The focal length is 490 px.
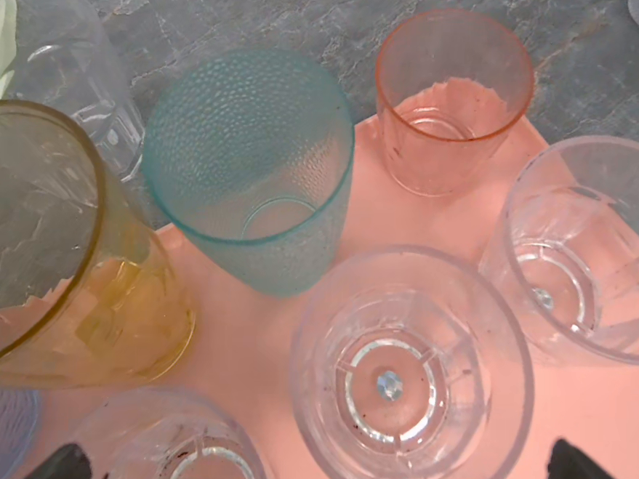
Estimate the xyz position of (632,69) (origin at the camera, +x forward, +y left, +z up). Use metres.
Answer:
(0.313, -0.207, 0.106)

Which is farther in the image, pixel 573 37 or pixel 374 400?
pixel 573 37

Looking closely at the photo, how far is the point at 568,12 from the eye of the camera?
0.331m

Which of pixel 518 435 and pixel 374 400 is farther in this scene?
pixel 374 400

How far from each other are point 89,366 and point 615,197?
224 millimetres

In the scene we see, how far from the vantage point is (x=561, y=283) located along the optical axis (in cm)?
26.7

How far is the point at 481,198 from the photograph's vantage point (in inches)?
11.32

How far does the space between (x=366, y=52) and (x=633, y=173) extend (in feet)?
0.617

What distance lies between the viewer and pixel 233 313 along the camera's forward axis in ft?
0.906

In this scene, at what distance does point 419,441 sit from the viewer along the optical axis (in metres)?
0.251

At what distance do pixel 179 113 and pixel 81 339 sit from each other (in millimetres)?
85

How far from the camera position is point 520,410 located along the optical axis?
0.172m

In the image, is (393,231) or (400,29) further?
(393,231)

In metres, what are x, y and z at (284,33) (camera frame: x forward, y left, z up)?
(0.340, 0.025, 0.139)

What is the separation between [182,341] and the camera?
25.9cm

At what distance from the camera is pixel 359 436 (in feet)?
0.823

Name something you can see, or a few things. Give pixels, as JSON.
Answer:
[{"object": "short pink glass", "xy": [453, 99]}, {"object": "teal glass", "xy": [245, 166]}]

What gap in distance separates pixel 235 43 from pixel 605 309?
10.95 inches
